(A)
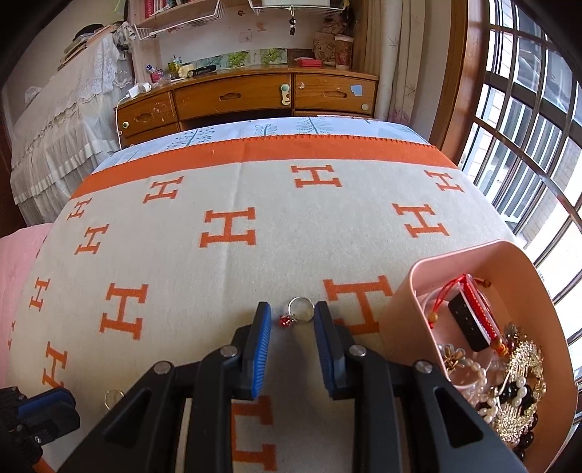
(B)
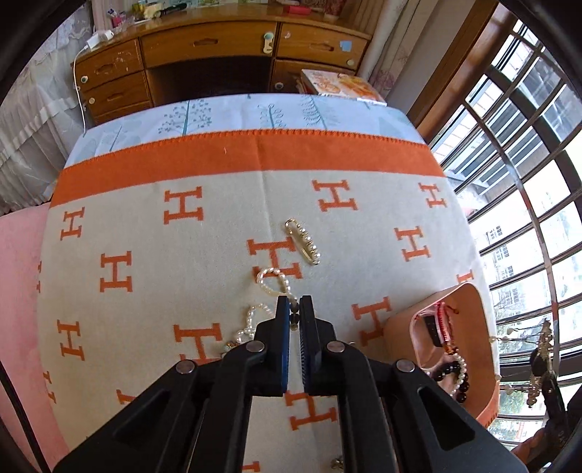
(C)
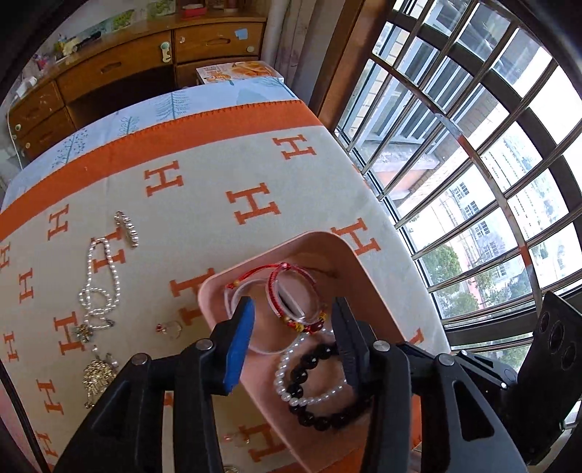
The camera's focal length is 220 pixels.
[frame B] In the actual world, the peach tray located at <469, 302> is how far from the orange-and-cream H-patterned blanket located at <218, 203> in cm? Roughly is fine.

approximately 32 cm

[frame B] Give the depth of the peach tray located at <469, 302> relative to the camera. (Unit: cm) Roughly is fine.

approximately 21 cm

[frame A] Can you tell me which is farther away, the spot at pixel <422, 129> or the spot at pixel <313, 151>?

the spot at pixel <422, 129>

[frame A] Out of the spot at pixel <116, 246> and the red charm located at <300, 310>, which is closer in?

the red charm located at <300, 310>

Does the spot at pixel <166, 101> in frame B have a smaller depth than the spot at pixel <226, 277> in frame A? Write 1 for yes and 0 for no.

0

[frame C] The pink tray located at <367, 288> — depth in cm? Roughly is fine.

approximately 18 cm

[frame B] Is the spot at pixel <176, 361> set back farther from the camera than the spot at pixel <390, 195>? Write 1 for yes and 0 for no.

0

